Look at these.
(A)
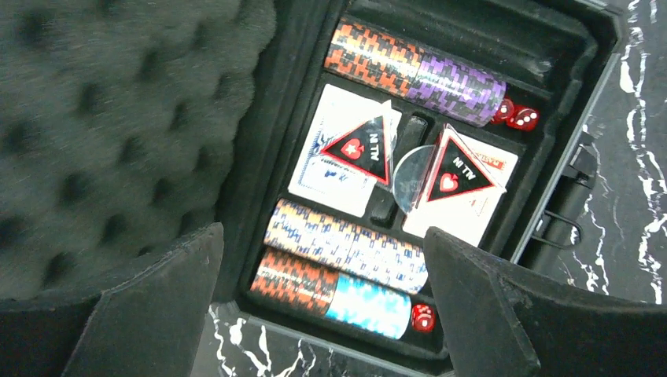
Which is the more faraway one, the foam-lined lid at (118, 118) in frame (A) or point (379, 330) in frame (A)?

point (379, 330) in frame (A)

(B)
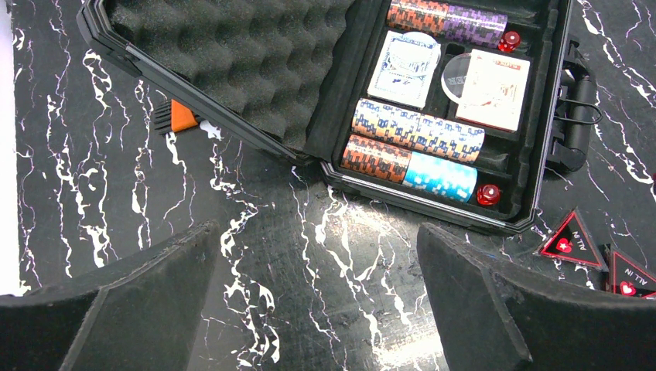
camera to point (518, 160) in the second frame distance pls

34.4 cm

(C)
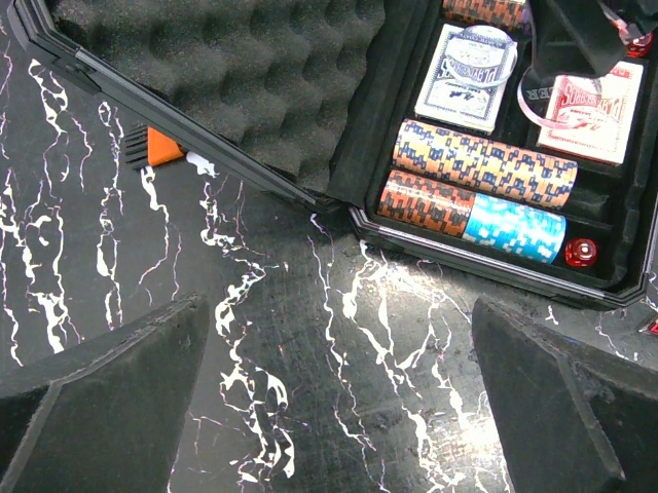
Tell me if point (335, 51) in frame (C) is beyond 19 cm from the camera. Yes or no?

yes

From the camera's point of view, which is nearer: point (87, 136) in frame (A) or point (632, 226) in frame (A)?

point (87, 136) in frame (A)

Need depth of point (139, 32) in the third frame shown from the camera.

23.9 cm

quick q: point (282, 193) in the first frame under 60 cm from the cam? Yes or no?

yes

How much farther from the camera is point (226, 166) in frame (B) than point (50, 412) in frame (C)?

33.2 cm

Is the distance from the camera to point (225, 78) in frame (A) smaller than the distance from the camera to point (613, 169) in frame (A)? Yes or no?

yes

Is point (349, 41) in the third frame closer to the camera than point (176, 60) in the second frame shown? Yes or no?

no

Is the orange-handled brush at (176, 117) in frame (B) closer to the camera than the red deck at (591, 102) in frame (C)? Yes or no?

no

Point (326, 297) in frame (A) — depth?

28.2 cm

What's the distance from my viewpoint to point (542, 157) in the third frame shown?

32.9 cm

